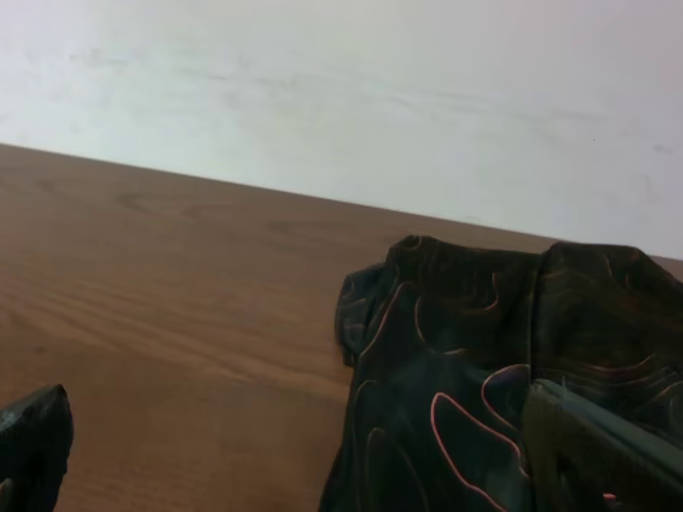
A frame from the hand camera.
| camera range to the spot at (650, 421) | 31.9cm. |
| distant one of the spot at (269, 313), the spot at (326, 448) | The spot at (269, 313). |
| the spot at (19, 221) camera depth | 45.9cm. |
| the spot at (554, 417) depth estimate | 8.6cm. |
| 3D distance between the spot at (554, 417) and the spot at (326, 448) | 22.5cm. |
